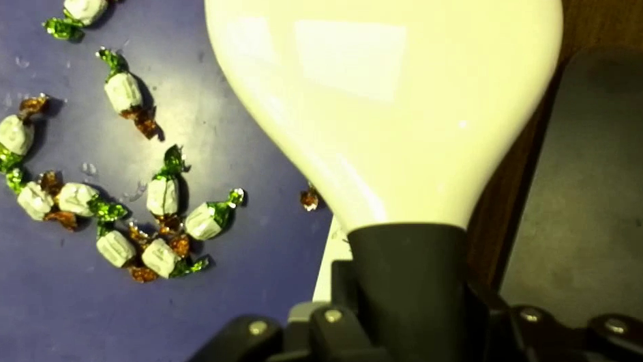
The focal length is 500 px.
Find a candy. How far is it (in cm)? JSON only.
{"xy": [208, 220], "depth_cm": 32.3}
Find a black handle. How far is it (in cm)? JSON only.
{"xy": [408, 254], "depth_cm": 14.1}
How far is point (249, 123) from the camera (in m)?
0.326
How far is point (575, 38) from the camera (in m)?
0.982
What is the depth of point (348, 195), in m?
0.148
